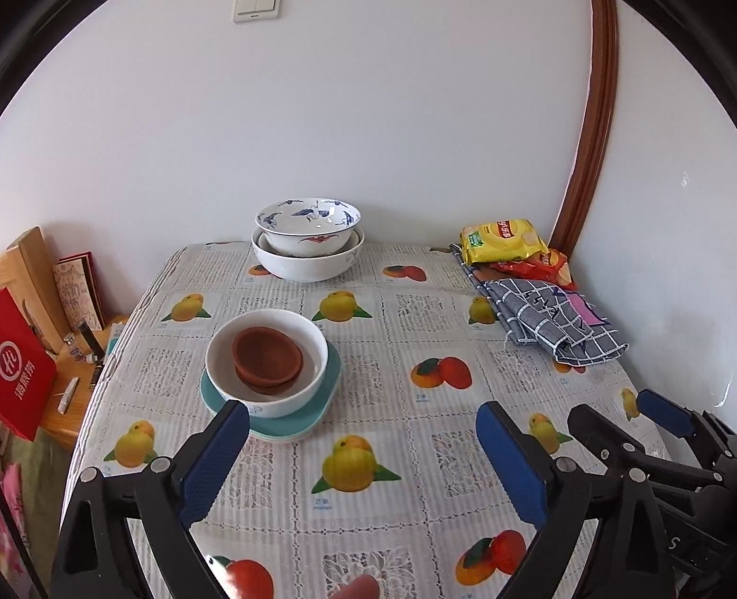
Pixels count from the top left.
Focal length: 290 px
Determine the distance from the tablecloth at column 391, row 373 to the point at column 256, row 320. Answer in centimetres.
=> Roughly 17.6 centimetres
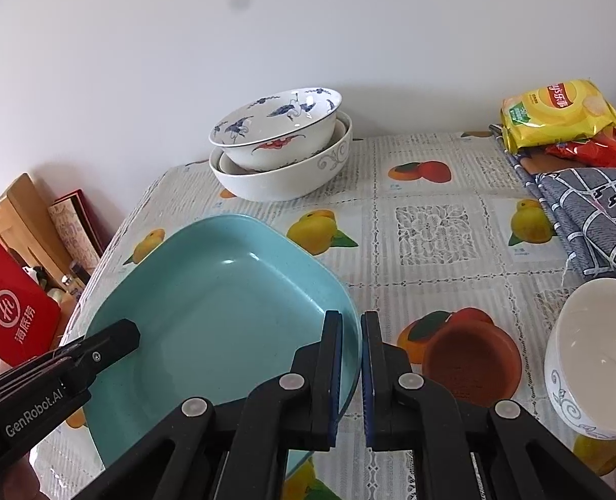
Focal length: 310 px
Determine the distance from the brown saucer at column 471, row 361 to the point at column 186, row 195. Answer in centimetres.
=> Roughly 46.8 centimetres
